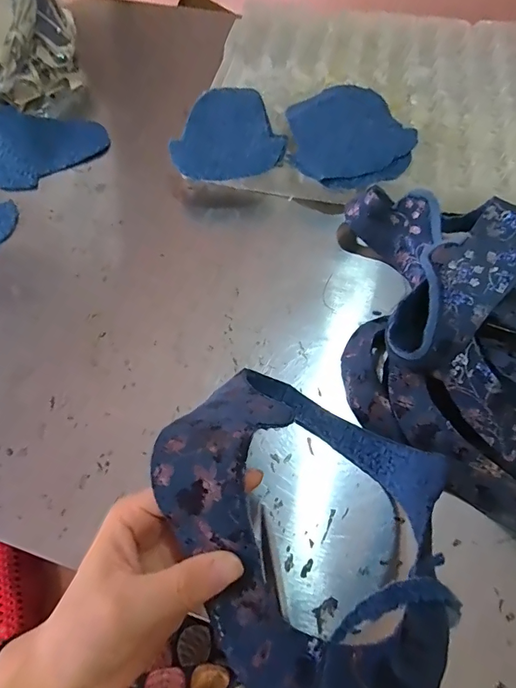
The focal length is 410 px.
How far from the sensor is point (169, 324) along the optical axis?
41.5cm

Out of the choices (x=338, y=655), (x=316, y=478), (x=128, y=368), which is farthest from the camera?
(x=128, y=368)

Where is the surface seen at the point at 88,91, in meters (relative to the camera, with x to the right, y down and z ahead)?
(-0.264, -0.392, 0.635)

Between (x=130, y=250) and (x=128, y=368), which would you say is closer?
(x=128, y=368)

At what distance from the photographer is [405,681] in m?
0.187

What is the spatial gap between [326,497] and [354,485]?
0.025 meters

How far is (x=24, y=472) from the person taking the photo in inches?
13.72

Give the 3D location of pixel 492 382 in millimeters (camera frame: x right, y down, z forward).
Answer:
(180, 29, 315)

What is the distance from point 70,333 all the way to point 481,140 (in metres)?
0.531

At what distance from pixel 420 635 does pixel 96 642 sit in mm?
158

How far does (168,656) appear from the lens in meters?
0.399

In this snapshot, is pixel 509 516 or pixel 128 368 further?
pixel 128 368

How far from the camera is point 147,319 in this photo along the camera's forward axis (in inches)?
16.43

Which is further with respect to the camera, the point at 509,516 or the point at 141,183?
the point at 141,183

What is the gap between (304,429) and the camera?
1.172ft

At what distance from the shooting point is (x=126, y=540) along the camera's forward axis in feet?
0.681

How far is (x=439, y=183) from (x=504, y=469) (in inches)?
12.49

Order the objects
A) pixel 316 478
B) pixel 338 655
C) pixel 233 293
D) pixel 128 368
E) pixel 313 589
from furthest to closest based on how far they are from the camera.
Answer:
pixel 233 293, pixel 128 368, pixel 316 478, pixel 313 589, pixel 338 655

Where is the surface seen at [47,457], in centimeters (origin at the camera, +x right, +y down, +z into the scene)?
(-18.2, 9.8, 35.3)

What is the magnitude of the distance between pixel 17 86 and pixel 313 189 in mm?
428

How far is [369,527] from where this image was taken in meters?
0.321

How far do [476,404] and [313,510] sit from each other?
0.152m

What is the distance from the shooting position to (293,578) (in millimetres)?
307
